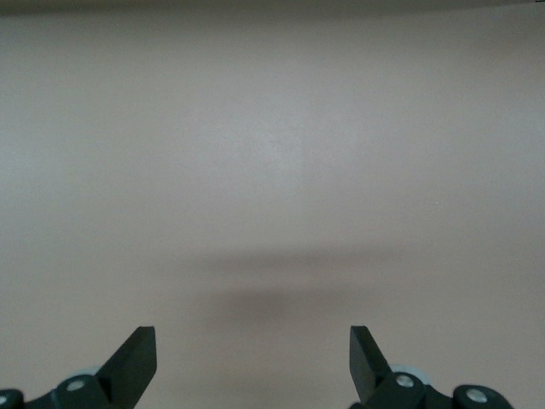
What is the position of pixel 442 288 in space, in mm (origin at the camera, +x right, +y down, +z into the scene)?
(282, 135, 552)

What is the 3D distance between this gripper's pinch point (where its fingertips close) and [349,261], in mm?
415

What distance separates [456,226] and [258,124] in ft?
1.212

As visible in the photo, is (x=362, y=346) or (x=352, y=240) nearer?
(x=362, y=346)

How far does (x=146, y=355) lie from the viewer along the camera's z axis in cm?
14.1

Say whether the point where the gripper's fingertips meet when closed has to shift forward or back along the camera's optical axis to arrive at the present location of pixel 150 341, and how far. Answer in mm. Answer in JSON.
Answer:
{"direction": "back", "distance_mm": 21}

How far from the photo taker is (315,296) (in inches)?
22.06

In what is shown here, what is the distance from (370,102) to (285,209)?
224 mm

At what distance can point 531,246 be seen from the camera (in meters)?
0.544

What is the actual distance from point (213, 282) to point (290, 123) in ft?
0.977

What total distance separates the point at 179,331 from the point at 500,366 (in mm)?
552

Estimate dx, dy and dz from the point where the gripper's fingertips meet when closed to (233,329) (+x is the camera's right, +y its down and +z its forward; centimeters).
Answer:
(-6.1, 14.7, 40.4)

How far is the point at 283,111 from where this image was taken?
54.5 centimetres

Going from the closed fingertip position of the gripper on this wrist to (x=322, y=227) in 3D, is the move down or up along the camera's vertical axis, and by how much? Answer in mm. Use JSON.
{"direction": "up", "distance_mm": 31}

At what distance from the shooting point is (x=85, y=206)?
0.566 meters

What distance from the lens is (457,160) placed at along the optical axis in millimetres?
540

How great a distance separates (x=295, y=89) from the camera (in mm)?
543

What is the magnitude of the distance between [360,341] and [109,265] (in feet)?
1.788

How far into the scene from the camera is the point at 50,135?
561mm

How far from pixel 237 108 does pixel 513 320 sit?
585mm

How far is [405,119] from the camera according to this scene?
0.540 m

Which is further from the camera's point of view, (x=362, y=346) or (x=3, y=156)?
(x=3, y=156)

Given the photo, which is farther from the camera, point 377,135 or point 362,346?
point 377,135

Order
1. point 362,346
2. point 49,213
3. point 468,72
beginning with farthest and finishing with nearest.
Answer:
point 49,213 → point 468,72 → point 362,346

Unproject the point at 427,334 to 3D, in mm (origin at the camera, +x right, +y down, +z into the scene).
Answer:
(260, 215, 557)

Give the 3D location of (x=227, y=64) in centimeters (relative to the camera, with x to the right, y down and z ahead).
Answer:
(-7.8, -23.8, 54.4)

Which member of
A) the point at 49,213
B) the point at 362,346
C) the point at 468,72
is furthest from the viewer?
the point at 49,213
